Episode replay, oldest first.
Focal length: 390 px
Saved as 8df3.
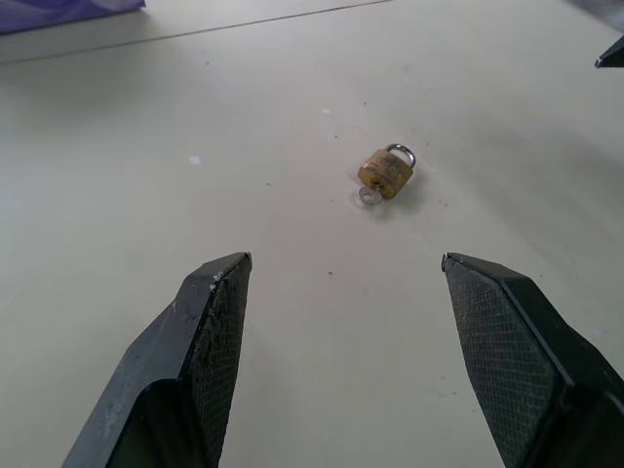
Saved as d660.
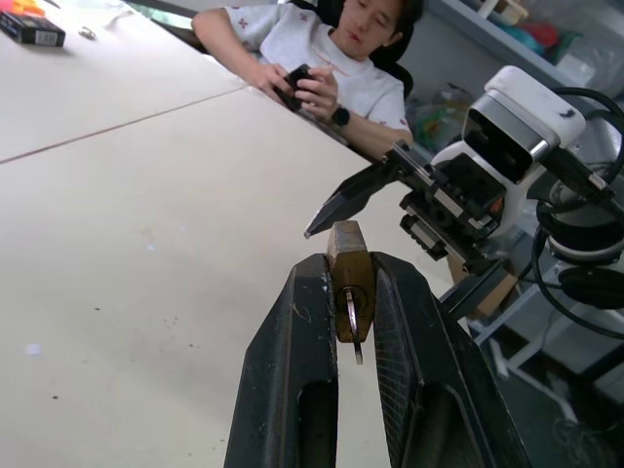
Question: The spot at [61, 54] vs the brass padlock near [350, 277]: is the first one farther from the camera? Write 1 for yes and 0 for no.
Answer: 1

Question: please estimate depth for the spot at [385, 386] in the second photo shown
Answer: 7.2 cm

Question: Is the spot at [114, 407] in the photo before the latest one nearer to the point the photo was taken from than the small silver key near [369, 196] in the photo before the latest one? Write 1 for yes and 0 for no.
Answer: 1

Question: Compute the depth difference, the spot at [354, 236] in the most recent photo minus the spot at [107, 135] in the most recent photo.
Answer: -20.0 cm

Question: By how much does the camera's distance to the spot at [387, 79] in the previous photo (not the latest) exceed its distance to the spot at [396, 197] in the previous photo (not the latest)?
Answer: 7.3 cm

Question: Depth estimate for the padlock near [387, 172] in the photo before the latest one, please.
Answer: 20.7 cm

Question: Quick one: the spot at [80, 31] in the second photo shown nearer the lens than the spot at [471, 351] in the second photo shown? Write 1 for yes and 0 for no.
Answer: 0

